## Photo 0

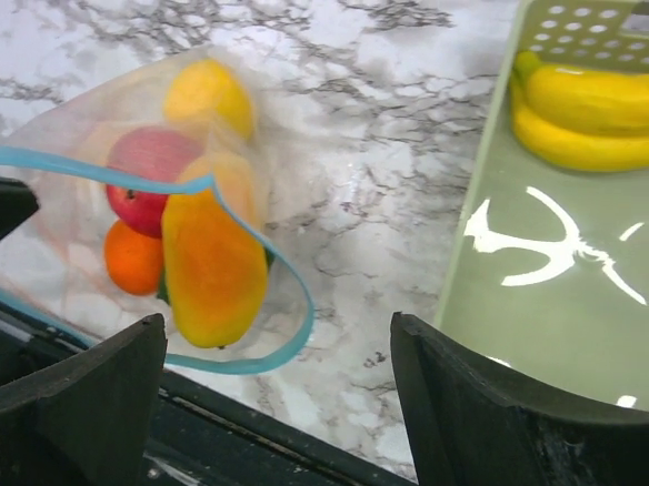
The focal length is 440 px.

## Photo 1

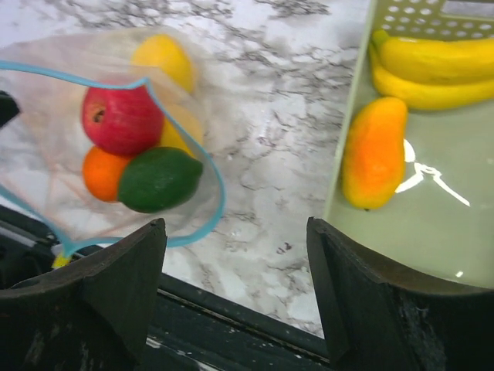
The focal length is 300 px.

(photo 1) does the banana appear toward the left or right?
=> right
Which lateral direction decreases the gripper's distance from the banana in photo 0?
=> right
